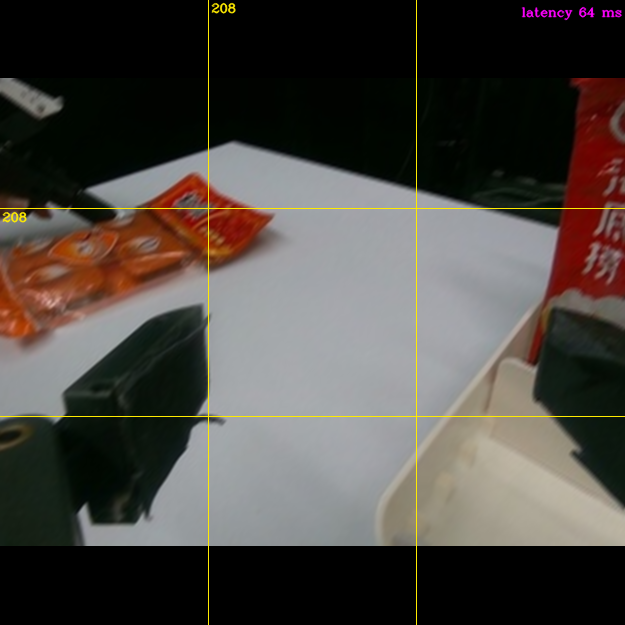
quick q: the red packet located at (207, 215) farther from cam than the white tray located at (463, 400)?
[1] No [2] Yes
2
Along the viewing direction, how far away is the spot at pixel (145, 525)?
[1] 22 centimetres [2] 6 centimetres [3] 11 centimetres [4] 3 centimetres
1
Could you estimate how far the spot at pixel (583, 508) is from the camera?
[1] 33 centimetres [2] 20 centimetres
2
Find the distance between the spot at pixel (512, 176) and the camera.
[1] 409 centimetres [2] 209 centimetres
2
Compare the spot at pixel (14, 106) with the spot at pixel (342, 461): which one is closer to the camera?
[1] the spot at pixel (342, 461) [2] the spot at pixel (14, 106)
1
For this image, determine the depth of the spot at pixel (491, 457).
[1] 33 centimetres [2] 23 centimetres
2
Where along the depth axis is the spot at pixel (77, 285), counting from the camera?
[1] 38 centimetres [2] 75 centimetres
1
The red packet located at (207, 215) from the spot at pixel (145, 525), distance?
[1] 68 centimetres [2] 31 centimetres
2
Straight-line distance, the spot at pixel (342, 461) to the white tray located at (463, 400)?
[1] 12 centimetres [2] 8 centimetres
2
